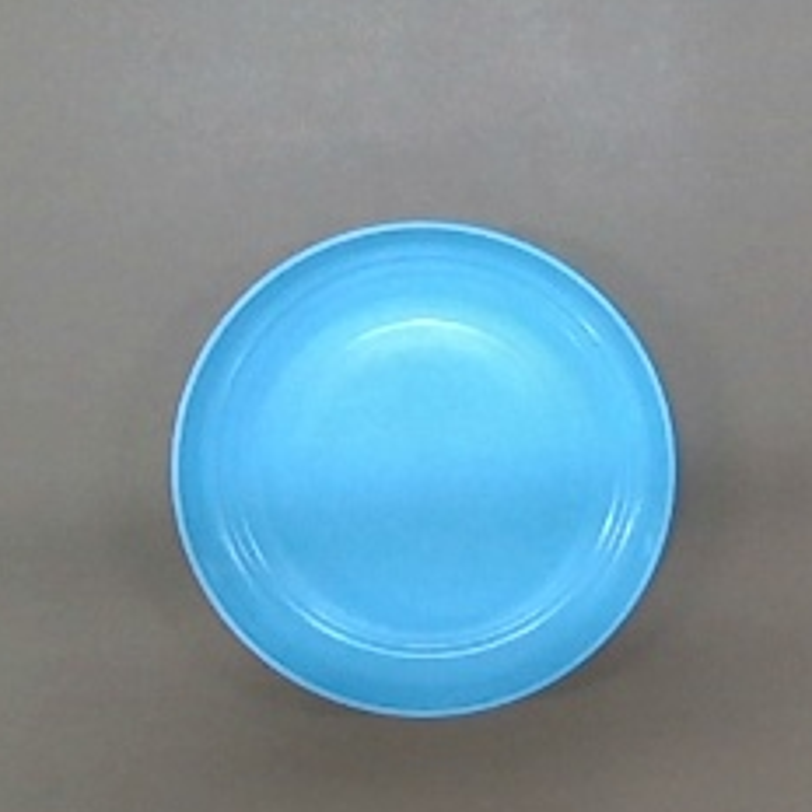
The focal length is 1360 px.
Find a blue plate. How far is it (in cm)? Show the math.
Position in the image: (425, 453)
Edge pixels: (173, 470), (673, 470)
Size in pixels = 673 - 173 = 500 px
Actual size: about 19.7 cm
Depth = focal length * actual size / size in pixels = 1360 * 19.7 / 500 = 53.6 cm
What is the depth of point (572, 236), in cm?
55.0
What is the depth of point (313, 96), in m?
0.539
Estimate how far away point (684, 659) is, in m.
0.574
